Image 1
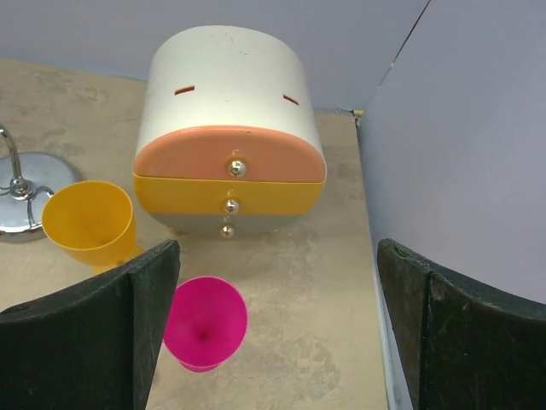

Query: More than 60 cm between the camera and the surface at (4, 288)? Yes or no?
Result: no
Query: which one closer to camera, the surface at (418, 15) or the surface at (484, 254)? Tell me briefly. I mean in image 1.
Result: The surface at (484, 254) is in front.
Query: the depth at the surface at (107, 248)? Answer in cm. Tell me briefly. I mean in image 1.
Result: Roughly 33.5 cm from the viewpoint.
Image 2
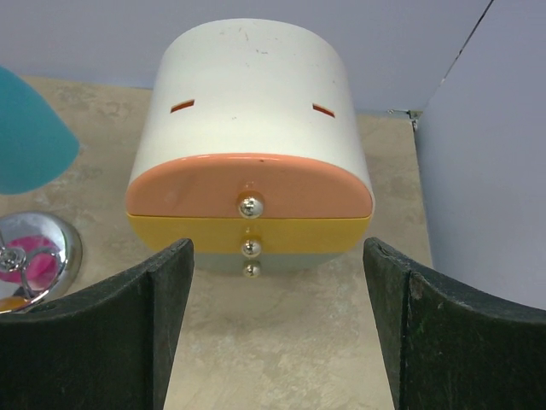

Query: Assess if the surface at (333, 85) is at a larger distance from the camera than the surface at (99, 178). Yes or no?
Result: no
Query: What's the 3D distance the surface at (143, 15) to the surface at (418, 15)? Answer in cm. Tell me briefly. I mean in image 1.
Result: Roughly 47.6 cm.
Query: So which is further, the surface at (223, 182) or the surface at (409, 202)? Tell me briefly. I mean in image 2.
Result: The surface at (409, 202) is farther.
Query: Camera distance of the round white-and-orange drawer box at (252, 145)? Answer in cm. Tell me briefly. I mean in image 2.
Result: Close to 23.7 cm.
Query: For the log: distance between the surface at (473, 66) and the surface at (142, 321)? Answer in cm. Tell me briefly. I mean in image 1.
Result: Looks like 50.2 cm.
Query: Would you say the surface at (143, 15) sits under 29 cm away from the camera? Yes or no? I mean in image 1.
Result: no
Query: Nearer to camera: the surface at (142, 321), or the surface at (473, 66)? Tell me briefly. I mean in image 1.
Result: The surface at (142, 321) is closer.
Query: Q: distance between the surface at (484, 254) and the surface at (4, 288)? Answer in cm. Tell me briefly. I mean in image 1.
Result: It's about 60.9 cm.
